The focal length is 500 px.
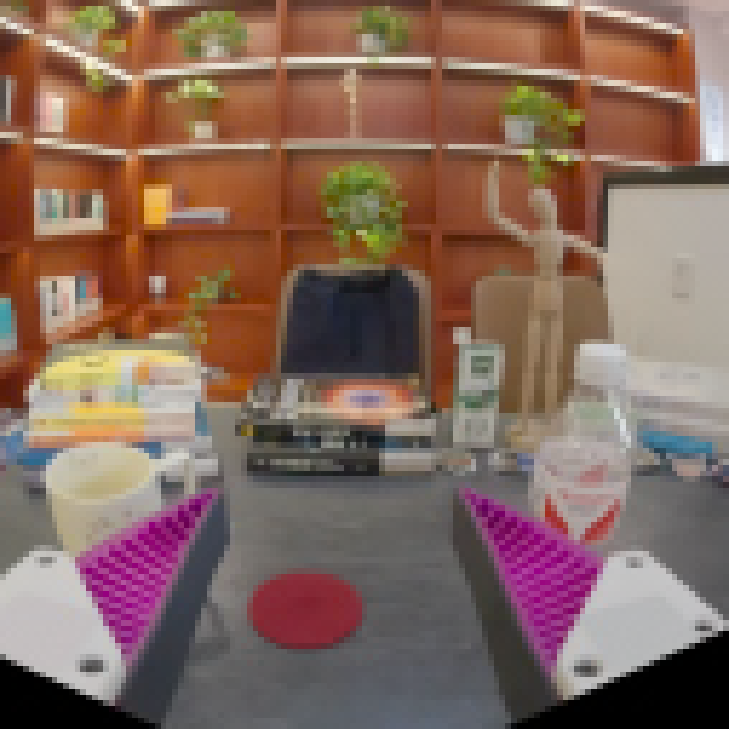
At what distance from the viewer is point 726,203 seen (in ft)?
2.607

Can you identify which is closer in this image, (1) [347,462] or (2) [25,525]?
(2) [25,525]

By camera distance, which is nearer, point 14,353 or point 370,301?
point 370,301

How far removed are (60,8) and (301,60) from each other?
129.7 centimetres

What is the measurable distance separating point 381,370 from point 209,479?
680mm

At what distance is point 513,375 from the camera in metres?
1.217

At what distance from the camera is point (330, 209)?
229.2cm

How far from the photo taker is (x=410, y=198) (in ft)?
8.090

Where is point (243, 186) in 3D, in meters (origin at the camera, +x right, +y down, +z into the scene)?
(-0.635, -0.931, 2.482)

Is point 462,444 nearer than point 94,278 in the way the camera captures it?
Yes

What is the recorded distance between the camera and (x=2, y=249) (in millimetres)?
1422

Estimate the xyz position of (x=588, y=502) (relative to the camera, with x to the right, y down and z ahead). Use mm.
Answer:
(130, 83, 264)

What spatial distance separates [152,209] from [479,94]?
72.37 inches

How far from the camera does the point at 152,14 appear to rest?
2.099m

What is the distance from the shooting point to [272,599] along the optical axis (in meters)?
0.367

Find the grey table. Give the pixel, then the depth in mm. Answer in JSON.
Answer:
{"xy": [381, 680], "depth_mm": 294}

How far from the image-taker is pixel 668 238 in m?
1.041

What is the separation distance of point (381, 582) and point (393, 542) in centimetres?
5.9
